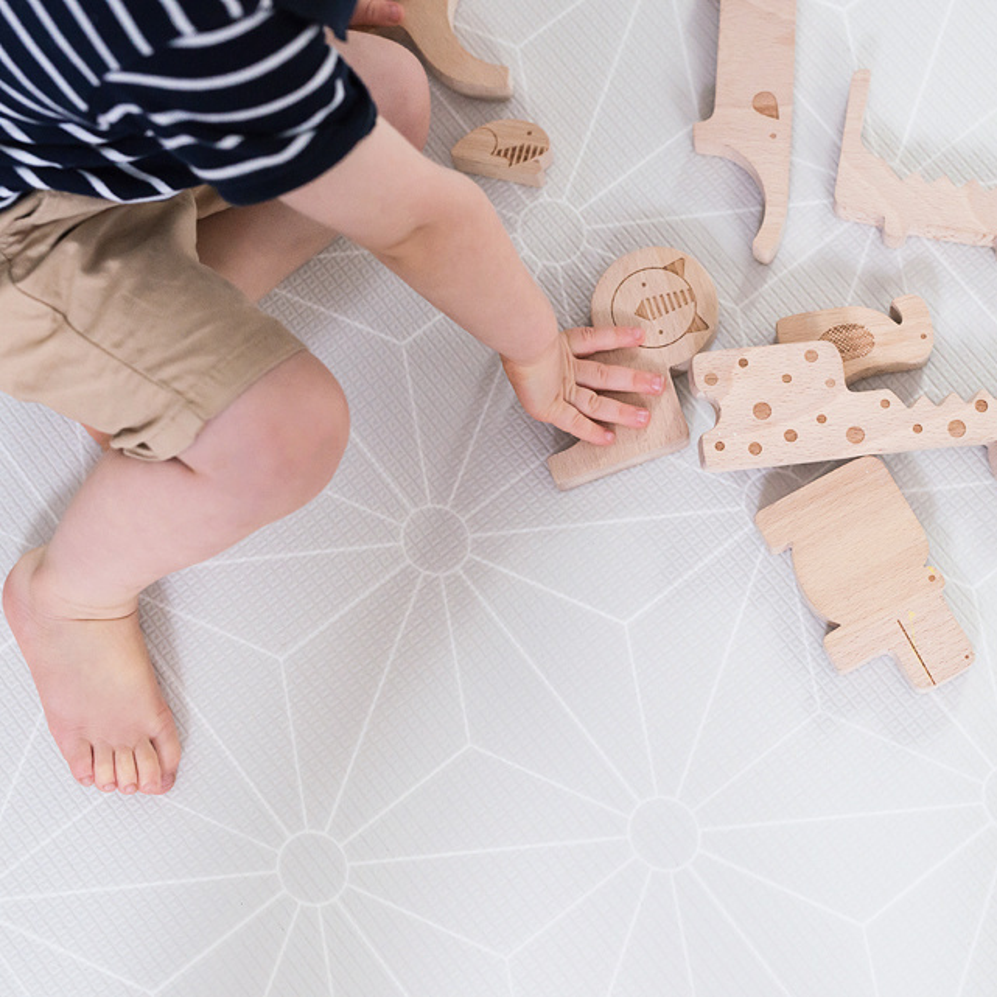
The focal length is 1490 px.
Question: How much length does the partially visible wooden toy located at x=663, y=350 have? Measure in mm. Roughly is fine. Answer in JSON.
Answer: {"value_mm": 135}

Question: Please tell me the depth of the partially visible wooden toy located at x=663, y=350 as seen from the camera. Measure in mm. Roughly is fine. Answer in JSON.
Answer: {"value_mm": 871}

